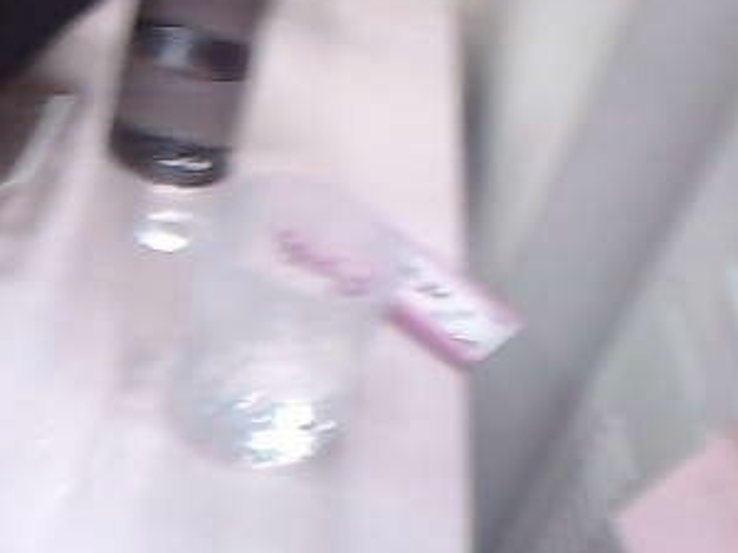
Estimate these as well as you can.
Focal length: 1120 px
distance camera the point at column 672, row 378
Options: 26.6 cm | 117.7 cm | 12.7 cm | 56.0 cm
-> 56.0 cm
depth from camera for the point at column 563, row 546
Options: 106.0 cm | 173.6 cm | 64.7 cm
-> 64.7 cm
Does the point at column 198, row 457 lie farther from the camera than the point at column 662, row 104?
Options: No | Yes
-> No
